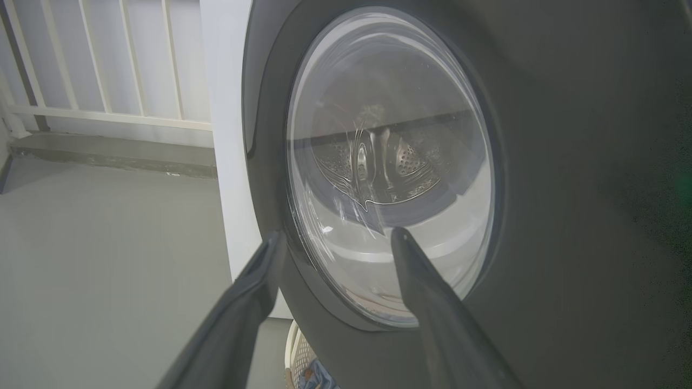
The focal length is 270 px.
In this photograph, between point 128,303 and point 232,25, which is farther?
point 128,303

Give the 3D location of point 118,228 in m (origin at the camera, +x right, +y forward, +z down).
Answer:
(-0.759, 0.871, 0.140)

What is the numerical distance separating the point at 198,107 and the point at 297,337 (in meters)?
1.06

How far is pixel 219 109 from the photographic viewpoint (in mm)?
410

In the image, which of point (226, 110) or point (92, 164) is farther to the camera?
point (92, 164)

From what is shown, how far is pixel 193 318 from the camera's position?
604 mm

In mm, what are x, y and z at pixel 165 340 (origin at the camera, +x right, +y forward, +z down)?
(-383, 555, 330)

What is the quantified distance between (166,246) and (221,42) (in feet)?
2.34

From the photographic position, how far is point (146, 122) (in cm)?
116.4

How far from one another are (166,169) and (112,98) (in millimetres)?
366

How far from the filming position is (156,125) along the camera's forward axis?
1233 millimetres

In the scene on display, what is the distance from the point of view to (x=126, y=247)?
31.41 inches

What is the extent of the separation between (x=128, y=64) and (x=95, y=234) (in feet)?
2.26

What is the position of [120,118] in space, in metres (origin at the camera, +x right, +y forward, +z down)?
(-0.992, 1.149, -0.305)

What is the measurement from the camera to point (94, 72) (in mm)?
1046

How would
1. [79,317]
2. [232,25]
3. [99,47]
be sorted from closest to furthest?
[232,25]
[79,317]
[99,47]

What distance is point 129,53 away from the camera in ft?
3.34

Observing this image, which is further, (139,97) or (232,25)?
(139,97)

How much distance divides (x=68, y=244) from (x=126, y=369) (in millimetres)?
539

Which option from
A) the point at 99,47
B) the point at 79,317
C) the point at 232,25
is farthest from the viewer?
the point at 99,47

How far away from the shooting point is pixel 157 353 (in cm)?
52.8

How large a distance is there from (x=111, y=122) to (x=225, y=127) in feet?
4.03

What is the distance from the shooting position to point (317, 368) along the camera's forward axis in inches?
19.35
